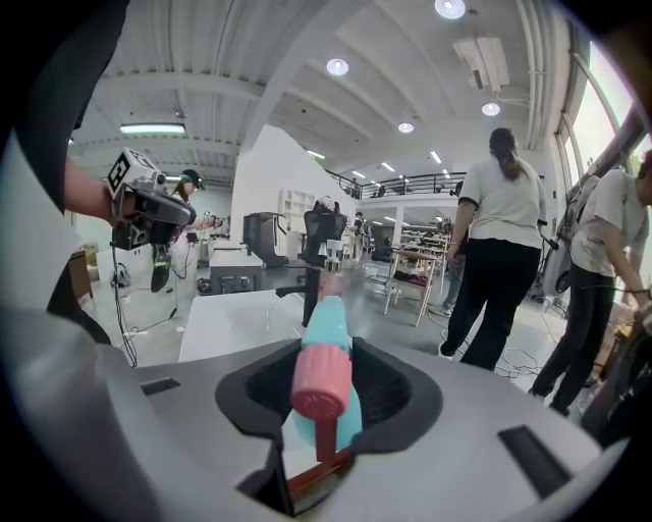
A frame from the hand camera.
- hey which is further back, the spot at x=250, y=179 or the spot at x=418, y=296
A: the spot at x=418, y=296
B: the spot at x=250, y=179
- B
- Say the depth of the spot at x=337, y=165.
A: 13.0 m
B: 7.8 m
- B
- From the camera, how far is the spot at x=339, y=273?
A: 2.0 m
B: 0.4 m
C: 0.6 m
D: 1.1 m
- B
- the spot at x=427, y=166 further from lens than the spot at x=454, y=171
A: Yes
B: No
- A
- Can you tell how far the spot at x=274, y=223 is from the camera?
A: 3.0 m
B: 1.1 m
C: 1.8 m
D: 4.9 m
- A
